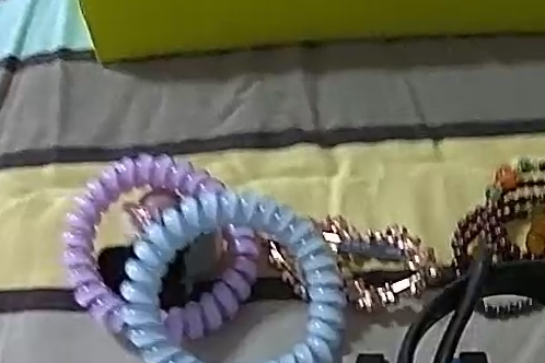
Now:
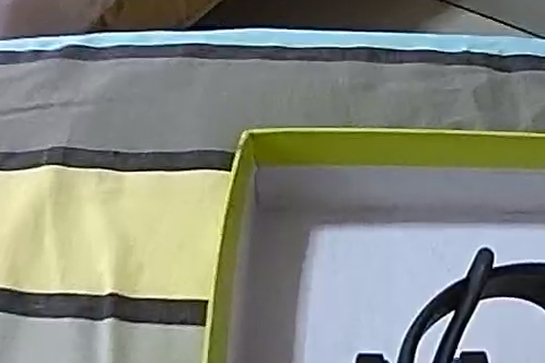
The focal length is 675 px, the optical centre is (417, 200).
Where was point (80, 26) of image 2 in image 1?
out of view
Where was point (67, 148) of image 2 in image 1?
out of view
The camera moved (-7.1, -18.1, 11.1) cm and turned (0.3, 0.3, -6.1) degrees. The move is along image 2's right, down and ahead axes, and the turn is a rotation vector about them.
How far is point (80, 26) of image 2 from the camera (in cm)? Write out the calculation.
Match in image 1: out of view, so can't triangulate
Depth: about 42.2 cm
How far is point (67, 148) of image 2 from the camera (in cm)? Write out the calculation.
Match in image 1: out of view, so can't triangulate
Depth: about 19.9 cm
